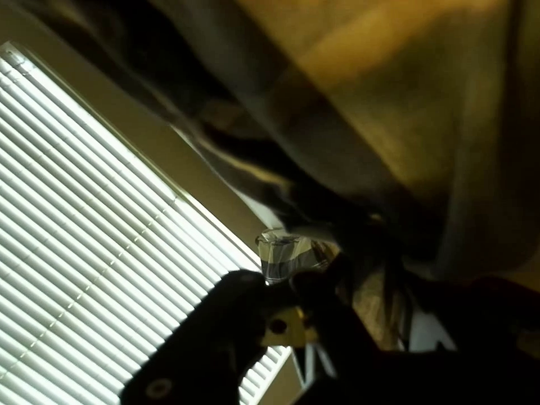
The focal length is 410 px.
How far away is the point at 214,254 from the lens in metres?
1.69

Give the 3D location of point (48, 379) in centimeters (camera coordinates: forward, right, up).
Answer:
(144.8, -75.1, -60.5)

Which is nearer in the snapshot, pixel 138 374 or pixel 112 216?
pixel 138 374

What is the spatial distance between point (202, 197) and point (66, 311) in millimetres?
638

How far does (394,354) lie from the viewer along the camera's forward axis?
0.09 metres

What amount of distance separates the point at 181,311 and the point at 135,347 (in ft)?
0.67

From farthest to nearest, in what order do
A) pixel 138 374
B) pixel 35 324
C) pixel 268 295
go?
pixel 35 324
pixel 268 295
pixel 138 374

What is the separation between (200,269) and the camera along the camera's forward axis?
1.66 metres

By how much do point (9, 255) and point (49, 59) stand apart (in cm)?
76.0

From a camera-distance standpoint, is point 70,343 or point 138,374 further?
point 70,343

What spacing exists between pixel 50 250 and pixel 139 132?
549mm

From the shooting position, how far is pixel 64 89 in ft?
5.36

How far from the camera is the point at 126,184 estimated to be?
1.63 m

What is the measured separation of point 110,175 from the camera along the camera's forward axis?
1.62 m

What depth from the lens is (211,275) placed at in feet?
5.48

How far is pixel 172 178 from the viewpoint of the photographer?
5.522 ft

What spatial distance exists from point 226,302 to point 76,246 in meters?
1.59

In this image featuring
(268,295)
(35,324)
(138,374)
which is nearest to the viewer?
(138,374)

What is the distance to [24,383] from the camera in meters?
1.43

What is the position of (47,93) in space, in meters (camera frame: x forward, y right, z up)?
(1.596, -0.828, 0.409)

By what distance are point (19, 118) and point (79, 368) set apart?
0.92 m

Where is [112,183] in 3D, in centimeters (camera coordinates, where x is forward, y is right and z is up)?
(161.4, -60.0, 7.4)

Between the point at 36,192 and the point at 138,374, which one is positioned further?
the point at 36,192
